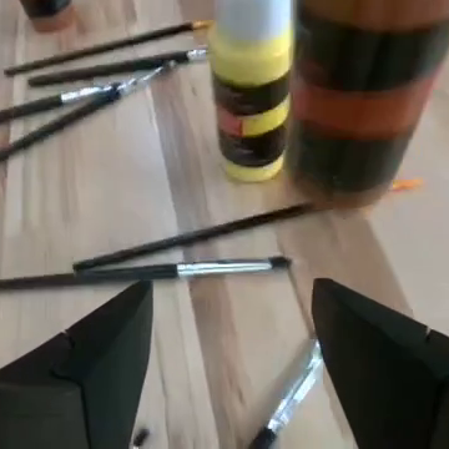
<question>Does a push to the right in the image carry the brown bottle at (372,43) away from or toward the yellow bottle at (250,39)?</question>
<answer>Away from</answer>
<question>Which side edge of the image is the brown bottle at (372,43) not nearer to than the yellow bottle at (250,39), left or right?</question>
<answer>Left</answer>
